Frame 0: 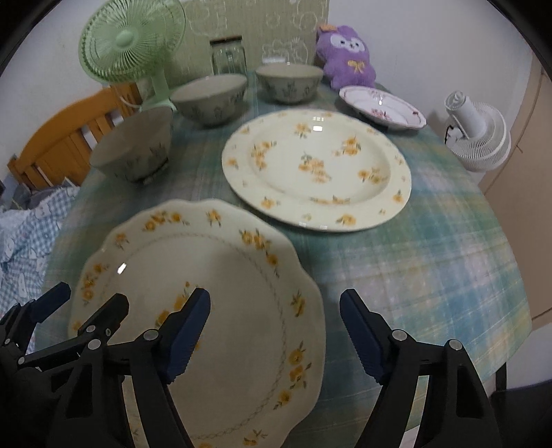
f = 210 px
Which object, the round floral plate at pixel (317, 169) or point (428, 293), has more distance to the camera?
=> round floral plate at pixel (317, 169)
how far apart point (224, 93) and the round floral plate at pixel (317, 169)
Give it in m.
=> 0.169
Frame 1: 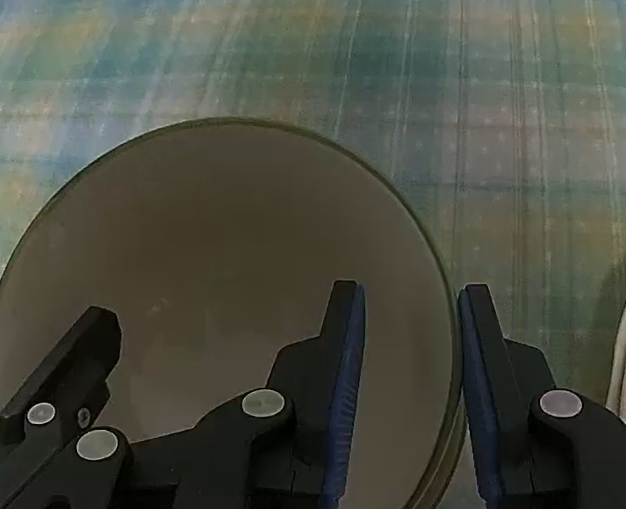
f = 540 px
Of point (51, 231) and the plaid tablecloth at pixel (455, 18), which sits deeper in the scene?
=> plaid tablecloth at pixel (455, 18)
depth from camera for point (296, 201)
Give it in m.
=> 0.146
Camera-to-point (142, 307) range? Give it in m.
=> 0.149
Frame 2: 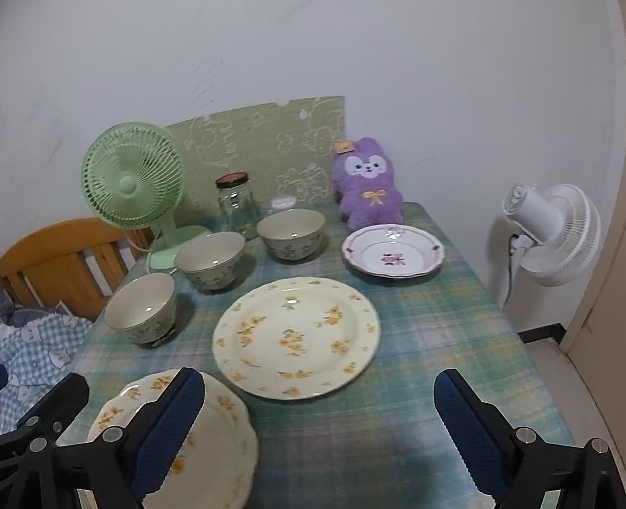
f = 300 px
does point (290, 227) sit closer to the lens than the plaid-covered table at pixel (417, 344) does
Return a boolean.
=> false
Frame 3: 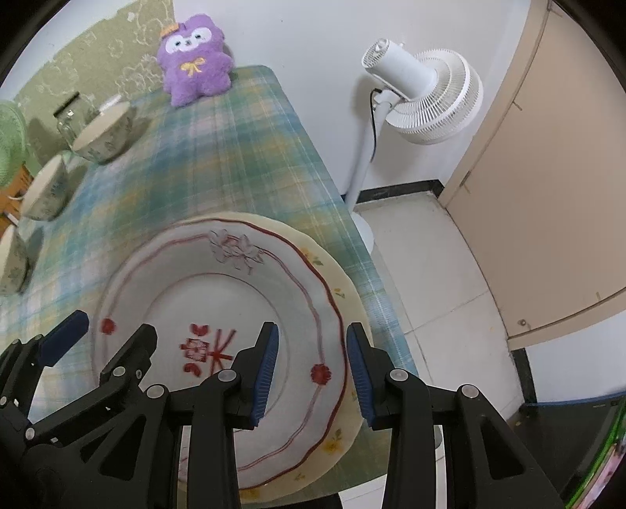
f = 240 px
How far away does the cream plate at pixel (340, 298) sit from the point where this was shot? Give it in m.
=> 0.143
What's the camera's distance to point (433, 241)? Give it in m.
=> 1.071
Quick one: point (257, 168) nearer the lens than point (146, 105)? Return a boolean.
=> true
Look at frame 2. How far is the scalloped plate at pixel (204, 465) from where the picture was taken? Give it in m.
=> 0.232
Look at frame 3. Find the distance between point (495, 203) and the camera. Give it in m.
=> 0.802
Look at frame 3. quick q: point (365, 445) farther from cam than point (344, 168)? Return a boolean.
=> false
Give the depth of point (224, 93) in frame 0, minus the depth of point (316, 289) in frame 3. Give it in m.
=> 0.097
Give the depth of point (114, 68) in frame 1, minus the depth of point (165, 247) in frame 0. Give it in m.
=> 0.151
